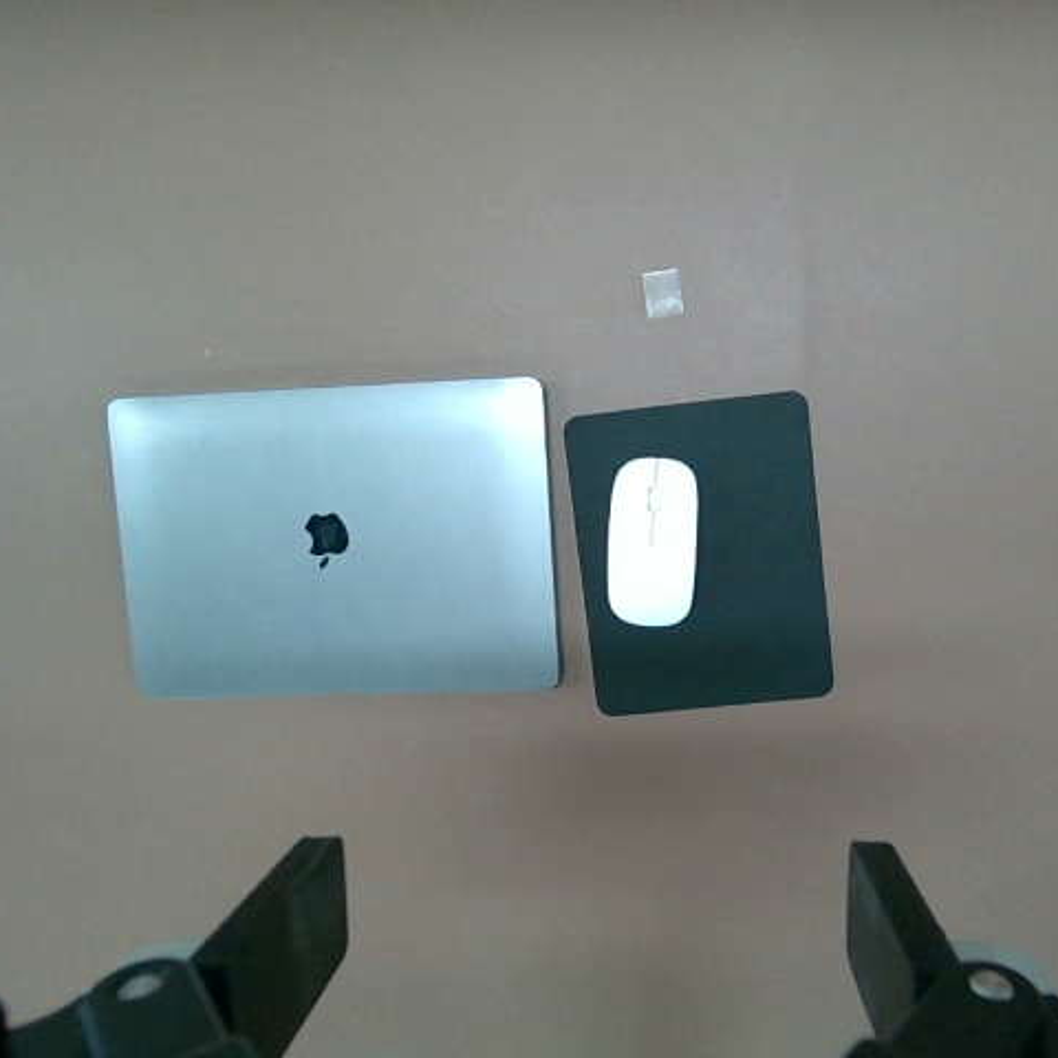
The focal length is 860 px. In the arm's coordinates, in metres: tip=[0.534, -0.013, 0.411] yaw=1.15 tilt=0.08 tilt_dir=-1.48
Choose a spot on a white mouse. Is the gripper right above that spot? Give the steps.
White mouse: pixel (653, 527)
Where the gripper would land: (682, 553)
Offset right in the image ≈ -0.019 m
Offset up in the image ≈ 0.018 m
Image right, in the arm's axes = (cos(yaw), sin(yaw)) = (cos(1.15), sin(1.15)) = (0.408, 0.913)
Image up, in the arm's axes = (-sin(yaw), cos(yaw)) = (-0.913, 0.408)
Move = offset right × image right + offset up × image up = -0.019 × (0.408, 0.913) + 0.018 × (-0.913, 0.408) = (-0.024, -0.010) m
Goal = tip + move = (0.534, -0.013) + (-0.024, -0.010) = (0.510, -0.023) m
Length of the move = √((-0.024)² + (-0.010)²) = 0.026 m
Lined up (within 0.02 m)? 0.026 ≥ 0.02, so no
